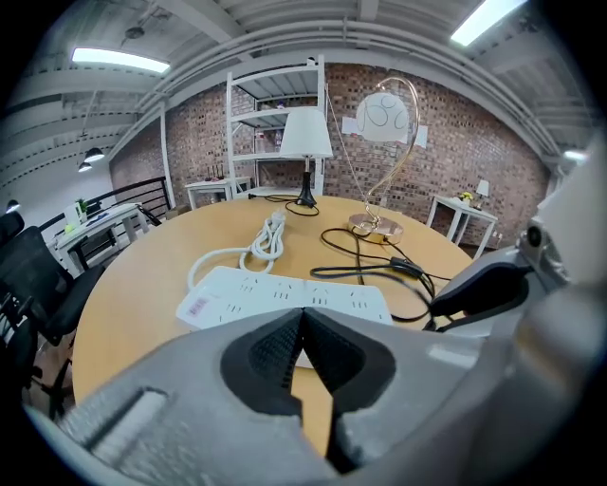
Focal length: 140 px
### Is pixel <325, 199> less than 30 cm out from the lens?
no

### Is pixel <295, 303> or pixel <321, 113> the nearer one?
pixel <295, 303>

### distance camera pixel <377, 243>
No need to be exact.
around 31 cm

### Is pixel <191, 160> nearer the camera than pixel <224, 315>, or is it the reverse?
pixel <224, 315>

